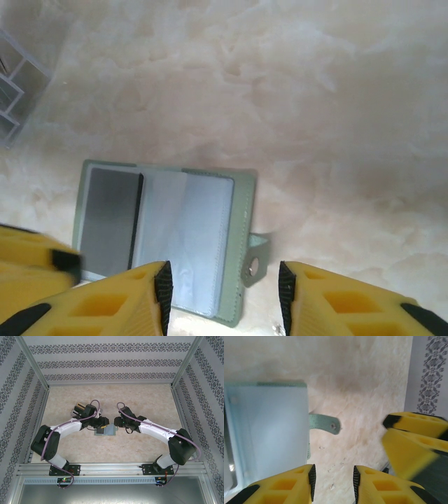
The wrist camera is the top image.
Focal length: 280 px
**Question:** Is the card holder seen at [189, 234] left or right of the gripper, and by how much?
**Answer:** Roughly 2.6 cm to the left.

**Question:** how far sideways is the dark grey rectangle seen at [108, 218] from the tool tip
**Answer:** 9.8 cm to the left, approximately.

**Question:** how far till the fingertips are even with the dark grey rectangle seen at [108, 218]
**Answer:** That'd be 12.4 cm.

